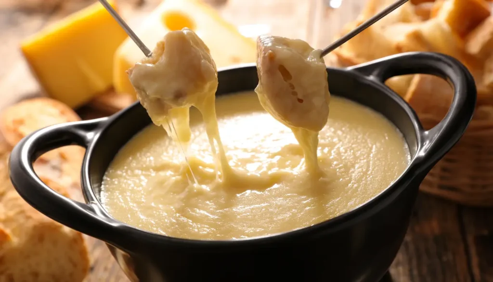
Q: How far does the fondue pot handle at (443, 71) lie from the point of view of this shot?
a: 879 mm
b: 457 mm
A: b: 457 mm
